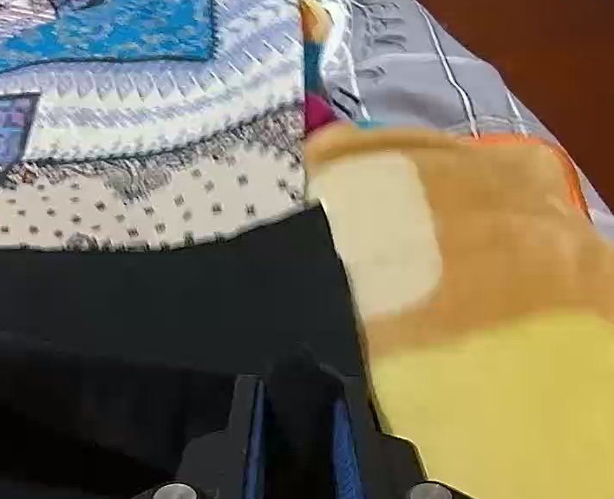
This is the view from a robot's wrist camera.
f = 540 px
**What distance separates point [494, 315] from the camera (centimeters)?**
20.6 cm

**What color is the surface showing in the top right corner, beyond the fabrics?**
Reddish-brown

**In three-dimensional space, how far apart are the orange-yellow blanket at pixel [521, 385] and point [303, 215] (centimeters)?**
14.0 cm

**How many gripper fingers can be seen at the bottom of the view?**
Two

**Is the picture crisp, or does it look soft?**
Soft and a bit blurry

